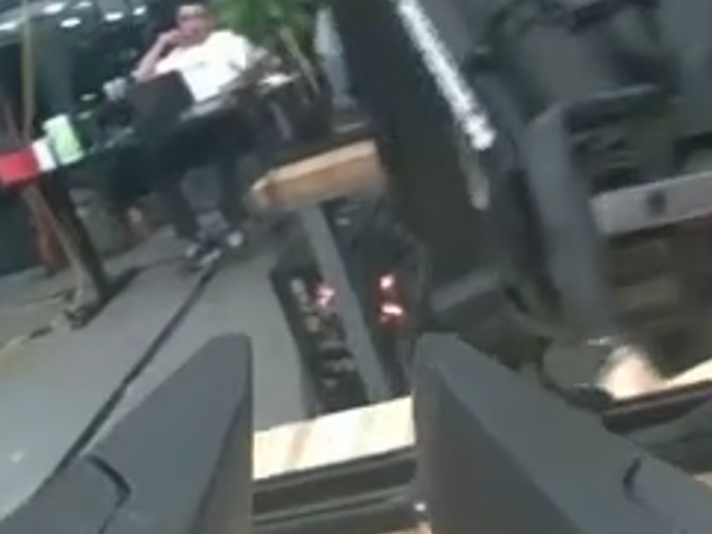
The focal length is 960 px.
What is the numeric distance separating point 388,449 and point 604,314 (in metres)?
0.488

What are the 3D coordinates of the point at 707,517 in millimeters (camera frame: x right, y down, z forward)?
(24, 17, 69)

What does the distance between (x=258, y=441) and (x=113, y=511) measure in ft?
2.551

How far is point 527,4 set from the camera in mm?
336

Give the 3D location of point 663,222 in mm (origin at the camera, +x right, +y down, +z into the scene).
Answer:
(72, -11, 235)

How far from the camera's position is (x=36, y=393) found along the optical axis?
3712 mm

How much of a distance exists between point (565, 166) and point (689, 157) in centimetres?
2.9

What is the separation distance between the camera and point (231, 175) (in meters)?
4.436

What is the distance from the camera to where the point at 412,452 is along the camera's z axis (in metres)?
0.694

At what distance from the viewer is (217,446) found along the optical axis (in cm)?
7.7

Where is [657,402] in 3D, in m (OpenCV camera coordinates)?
(0.191, 0.086, 0.642)

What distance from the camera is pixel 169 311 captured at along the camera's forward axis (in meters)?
4.085

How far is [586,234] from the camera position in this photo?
0.776 ft

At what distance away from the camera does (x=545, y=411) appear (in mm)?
87

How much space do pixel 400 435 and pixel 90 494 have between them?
68.5 centimetres

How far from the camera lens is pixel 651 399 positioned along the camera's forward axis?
2.135 ft
